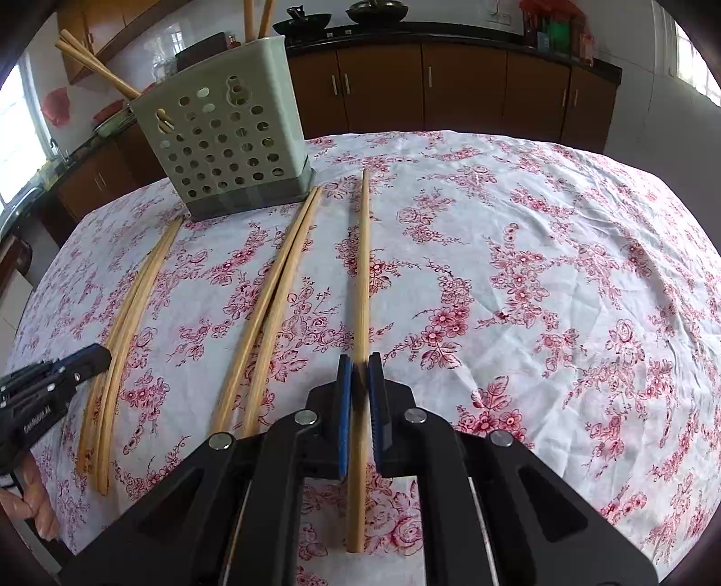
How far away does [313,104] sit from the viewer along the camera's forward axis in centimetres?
109.7

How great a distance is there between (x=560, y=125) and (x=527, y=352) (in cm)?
161.4

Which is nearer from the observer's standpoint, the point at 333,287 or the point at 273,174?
the point at 333,287

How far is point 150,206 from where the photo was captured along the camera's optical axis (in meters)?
0.291

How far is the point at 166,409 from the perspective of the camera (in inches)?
4.85

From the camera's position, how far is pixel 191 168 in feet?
0.629

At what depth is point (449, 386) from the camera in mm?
119

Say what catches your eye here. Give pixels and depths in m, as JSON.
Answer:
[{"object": "single chopstick", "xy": [363, 270], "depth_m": 0.165}]

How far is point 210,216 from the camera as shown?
0.771 feet

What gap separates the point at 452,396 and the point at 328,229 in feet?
0.459

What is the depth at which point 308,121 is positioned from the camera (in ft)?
3.847

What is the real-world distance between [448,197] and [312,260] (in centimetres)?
12.1

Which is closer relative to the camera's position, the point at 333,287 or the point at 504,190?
the point at 333,287

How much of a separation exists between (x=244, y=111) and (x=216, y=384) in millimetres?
184

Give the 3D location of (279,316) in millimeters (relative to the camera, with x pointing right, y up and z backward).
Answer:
(-45, -13, -152)

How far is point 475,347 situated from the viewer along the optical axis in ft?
0.423

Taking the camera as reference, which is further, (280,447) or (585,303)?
(585,303)

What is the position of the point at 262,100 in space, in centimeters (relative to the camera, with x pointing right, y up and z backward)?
(-6.8, 13.5, -15.2)
